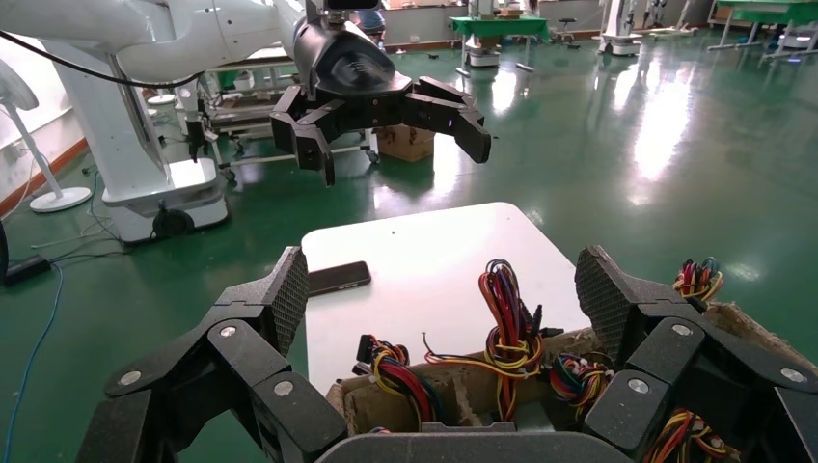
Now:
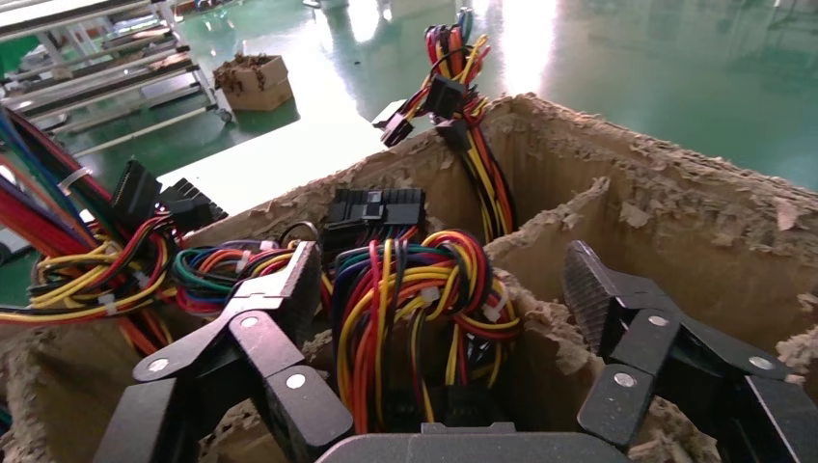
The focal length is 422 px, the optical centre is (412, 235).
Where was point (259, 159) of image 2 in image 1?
[442, 231]
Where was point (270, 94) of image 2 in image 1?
[416, 148]
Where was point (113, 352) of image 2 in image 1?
[484, 388]
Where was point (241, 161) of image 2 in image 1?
[428, 229]
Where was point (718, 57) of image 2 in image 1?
out of view
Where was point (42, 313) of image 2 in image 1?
[505, 371]
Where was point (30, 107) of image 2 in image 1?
[236, 118]
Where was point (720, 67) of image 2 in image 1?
out of view
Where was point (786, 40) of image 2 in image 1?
out of view
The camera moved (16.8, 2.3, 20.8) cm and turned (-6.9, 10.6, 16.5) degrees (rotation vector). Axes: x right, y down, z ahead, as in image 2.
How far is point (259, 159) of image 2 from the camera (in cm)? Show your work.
In image 1: (442, 231)
Lens distortion: small
Without the rotation = (442, 231) rotated by (6.9, -10.6, -16.5) degrees = (355, 183)
Shift in x = 355 - 259 = 96 px
Pixels from centre = 355 - 412 = -57 px
Depth = (focal length · move right - pixels from centre · move ahead) / shift = (422 · 16.8 - (-57) · 20.8) / 96 = (7089.6 - (-1185.6)) / 96 = 8275.2 / 96 = 86.2 cm
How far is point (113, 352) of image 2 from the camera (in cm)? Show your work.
In image 1: (484, 388)
Lens distortion: small
Without the rotation = (484, 388) rotated by (6.9, -10.6, -16.5) degrees = (436, 316)
Shift in x = 436 - 113 = 323 px
Pixels from centre = 436 - 412 = 24 px
Depth = (focal length · move right - pixels from centre · move ahead) / shift = (422 · 16.8 - 24 · 20.8) / 323 = (7089.6 - 499.2) / 323 = 6590.4 / 323 = 20.4 cm
